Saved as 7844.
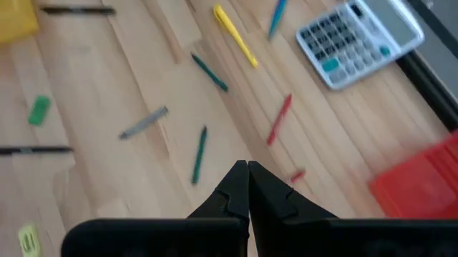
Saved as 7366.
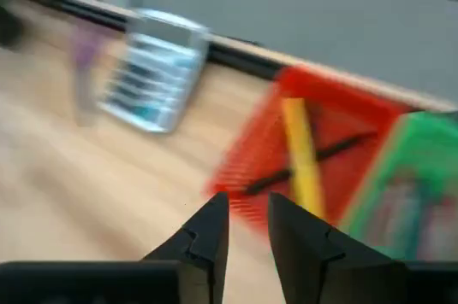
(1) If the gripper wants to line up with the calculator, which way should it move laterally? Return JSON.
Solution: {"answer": "left"}
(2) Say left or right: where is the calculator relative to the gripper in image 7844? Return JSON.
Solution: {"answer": "right"}
